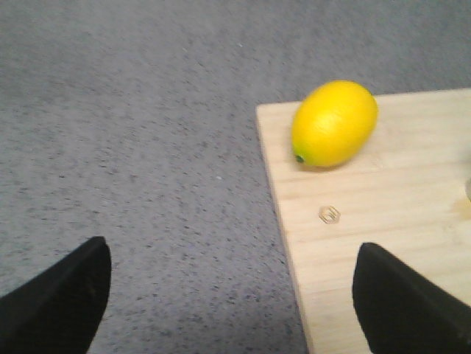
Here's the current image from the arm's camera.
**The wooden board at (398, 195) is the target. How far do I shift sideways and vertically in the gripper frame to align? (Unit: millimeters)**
It's 146mm right and 68mm down.

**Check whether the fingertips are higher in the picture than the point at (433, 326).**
Yes.

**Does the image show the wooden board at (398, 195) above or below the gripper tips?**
The wooden board at (398, 195) appears above the gripper tips in the image.

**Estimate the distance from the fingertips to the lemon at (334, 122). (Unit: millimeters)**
I'd put it at 206mm.

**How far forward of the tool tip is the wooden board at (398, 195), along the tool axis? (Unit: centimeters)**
Still 19.1cm.

